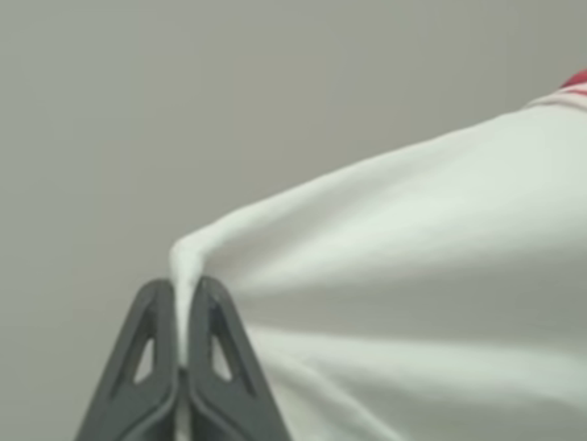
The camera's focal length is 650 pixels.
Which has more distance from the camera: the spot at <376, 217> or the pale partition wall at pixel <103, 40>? pale partition wall at pixel <103, 40>
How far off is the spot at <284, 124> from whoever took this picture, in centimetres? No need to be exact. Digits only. 59
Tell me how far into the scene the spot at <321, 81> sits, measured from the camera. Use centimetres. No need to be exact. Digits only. 59
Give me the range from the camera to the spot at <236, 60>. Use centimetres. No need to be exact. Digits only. 56
